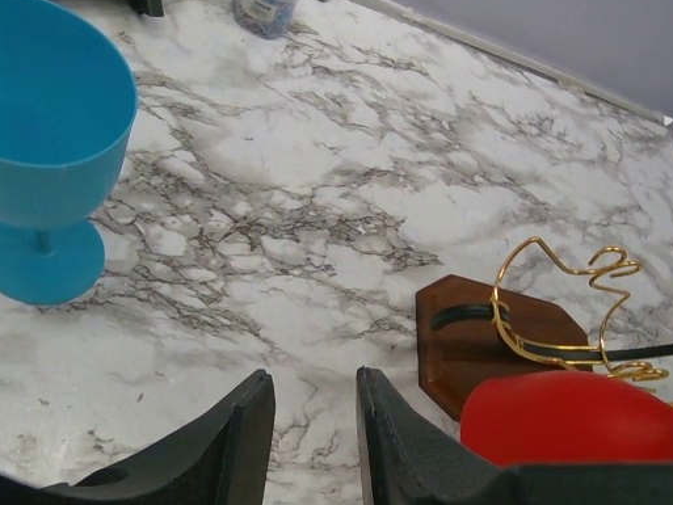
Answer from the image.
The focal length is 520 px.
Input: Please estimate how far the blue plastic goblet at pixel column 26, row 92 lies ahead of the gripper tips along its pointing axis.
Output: about 0.161 metres
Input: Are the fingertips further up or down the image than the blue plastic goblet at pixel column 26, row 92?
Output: down
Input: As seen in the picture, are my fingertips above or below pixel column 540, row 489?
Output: above
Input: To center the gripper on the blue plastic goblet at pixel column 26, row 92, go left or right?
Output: left
